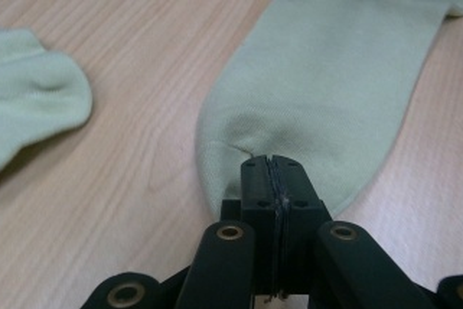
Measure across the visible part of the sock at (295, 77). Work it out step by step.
True span ≈ 7.5 cm
Opposite edges: (241, 45), (395, 136)
Apparent span = √((395 - 241)² + (136 - 45)²) = 179 px
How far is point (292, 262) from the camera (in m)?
0.074
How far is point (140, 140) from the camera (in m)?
0.128
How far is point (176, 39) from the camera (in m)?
0.154
